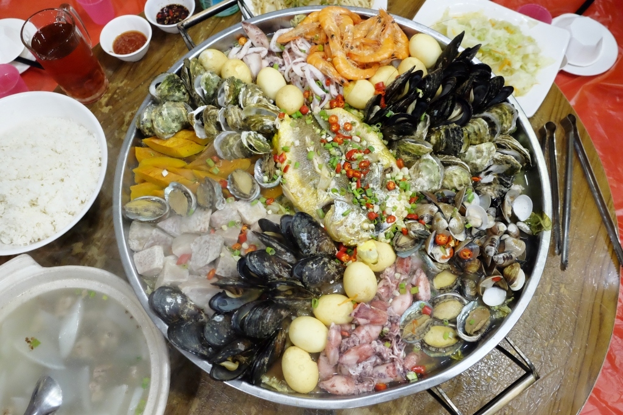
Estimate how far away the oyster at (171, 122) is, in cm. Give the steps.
Endpoints: (151, 120), (188, 120)
True size ≈ 5.2 cm
Size in the image = 188 - 151 = 37 px
Focal length ≈ 470 px
Depth = focal length * true size / size in the image = 470 * 5.2 / 37 = 66.1 cm
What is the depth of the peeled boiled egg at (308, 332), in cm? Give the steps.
Endpoints: (288, 334), (327, 334)
True size ≈ 4.9 cm
Size in the image = 327 - 288 = 39 px
Depth = focal length * true size / size in the image = 470 * 4.9 / 39 = 59.1 cm
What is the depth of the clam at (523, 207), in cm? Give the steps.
Endpoints: (522, 194), (522, 221)
True size ≈ 3.7 cm
Size in the image = 221 - 194 = 27 px
Depth = focal length * true size / size in the image = 470 * 3.7 / 27 = 64.4 cm
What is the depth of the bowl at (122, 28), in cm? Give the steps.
Endpoints: (99, 37), (151, 37)
True size ≈ 9.0 cm
Size in the image = 151 - 99 = 52 px
Depth = focal length * true size / size in the image = 470 * 9.0 / 52 = 81.3 cm
